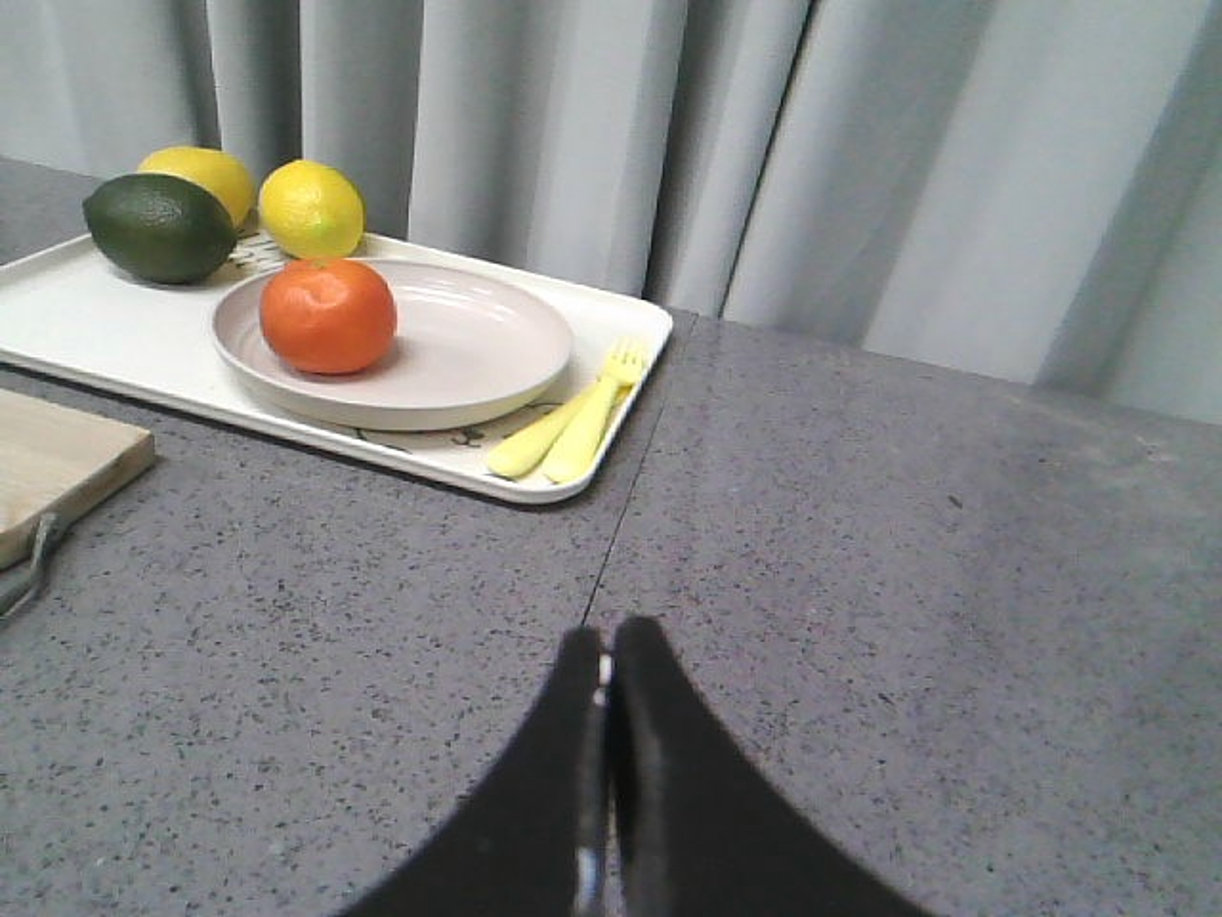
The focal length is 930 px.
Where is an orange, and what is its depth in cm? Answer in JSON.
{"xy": [329, 316], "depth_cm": 49.3}
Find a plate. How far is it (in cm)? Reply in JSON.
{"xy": [482, 344], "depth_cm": 59.2}
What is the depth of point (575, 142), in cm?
65.9
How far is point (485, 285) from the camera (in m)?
0.638
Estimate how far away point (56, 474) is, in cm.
39.5
